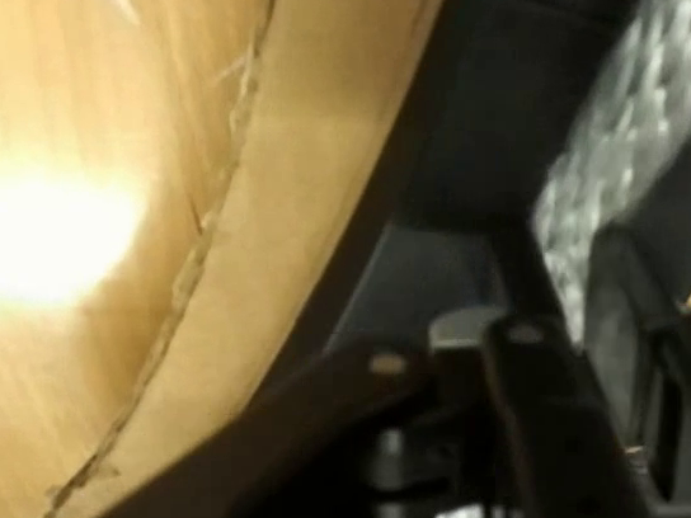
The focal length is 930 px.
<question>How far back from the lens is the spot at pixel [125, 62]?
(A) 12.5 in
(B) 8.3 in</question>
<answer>(B) 8.3 in</answer>
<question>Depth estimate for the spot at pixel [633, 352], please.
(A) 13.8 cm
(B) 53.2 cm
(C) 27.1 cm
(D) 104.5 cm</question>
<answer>(A) 13.8 cm</answer>
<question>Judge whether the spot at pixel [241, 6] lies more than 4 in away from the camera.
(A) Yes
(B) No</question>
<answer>(A) Yes</answer>
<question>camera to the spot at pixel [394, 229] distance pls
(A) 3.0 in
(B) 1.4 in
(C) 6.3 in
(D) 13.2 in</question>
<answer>(C) 6.3 in</answer>
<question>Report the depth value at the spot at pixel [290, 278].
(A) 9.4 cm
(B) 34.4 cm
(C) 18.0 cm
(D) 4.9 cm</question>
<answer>(C) 18.0 cm</answer>
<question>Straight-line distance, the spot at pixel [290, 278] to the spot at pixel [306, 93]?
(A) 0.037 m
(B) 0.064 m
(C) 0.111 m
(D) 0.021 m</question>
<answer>(A) 0.037 m</answer>
